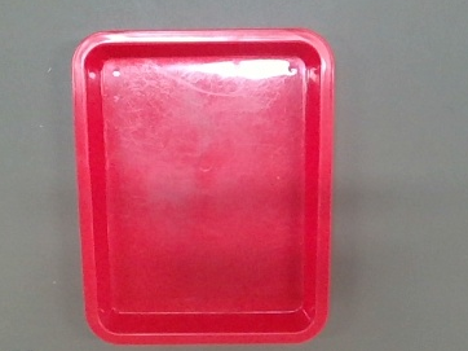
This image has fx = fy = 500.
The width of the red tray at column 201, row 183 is 26.4 cm.
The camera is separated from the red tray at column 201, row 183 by 54.8 cm.
